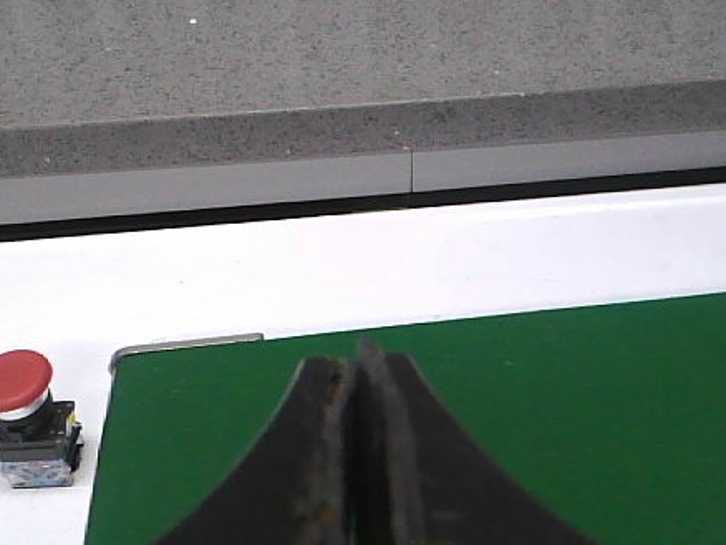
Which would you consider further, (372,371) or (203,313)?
(203,313)

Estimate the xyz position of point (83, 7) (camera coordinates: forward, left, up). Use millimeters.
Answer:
(689, 241, 229)

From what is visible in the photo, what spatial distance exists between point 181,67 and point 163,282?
165mm

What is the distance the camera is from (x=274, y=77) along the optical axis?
1.921 feet

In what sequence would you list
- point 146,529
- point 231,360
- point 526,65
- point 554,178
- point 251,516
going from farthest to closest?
point 554,178, point 526,65, point 231,360, point 146,529, point 251,516

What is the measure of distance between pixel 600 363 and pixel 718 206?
264 mm

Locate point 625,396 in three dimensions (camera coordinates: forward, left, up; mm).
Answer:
(395, -125, -59)

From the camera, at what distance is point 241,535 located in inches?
2.49

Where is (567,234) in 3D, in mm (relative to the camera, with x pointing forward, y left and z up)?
(593, -149, 28)

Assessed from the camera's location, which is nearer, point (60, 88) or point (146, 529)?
point (146, 529)

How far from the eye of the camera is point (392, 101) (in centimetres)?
55.6

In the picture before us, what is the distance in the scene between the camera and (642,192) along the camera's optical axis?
0.625 metres

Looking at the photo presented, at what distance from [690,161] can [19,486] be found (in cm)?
51.2

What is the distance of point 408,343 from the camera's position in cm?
42.5

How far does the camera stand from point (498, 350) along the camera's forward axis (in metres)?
0.419

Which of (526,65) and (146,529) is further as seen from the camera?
(526,65)

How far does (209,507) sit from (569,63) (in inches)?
22.23

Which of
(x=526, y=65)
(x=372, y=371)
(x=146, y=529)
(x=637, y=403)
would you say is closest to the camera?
(x=372, y=371)

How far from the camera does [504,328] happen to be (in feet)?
1.408

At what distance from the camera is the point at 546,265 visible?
568 millimetres

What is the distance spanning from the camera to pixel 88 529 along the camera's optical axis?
356 millimetres

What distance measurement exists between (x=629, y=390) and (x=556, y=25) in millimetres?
341

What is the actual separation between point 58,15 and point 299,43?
218 mm
